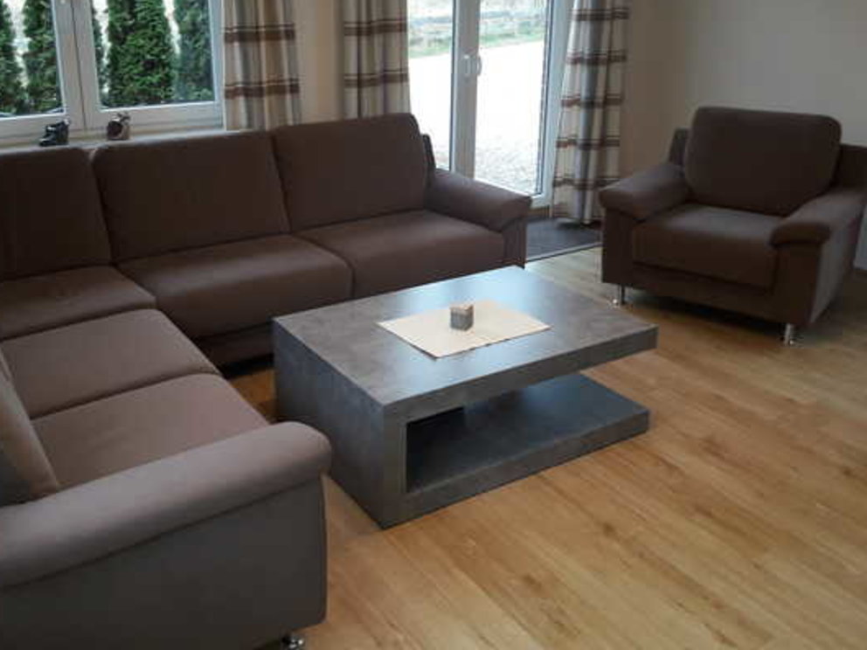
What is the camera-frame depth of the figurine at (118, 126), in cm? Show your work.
Edge pixels: (118, 112), (118, 141)
Real span parallel to the image plane ≈ 13.2 cm
Span in pixels = 141 - 112 = 29 px
Focal length ≈ 850 px
Distance from the camera = focal length × real span / span in pixels = 850 × 13.2 / 29 = 386.9 cm
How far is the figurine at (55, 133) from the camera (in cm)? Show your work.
Edge pixels: (38, 140), (69, 140)
Real span parallel to the image plane ≈ 13.6 cm
Span in pixels = 69 - 38 = 31 px
Distance from the camera = focal length × real span / span in pixels = 850 × 13.6 / 31 = 372.9 cm
